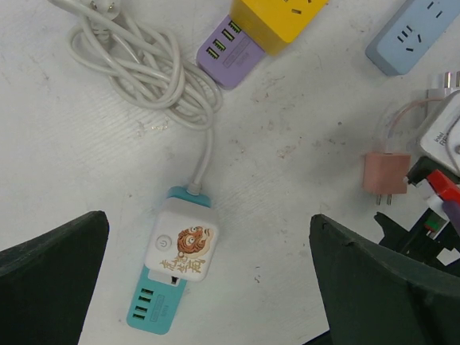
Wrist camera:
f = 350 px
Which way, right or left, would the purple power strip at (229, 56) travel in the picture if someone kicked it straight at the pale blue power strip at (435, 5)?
right
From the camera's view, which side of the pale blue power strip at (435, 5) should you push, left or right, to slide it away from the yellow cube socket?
left
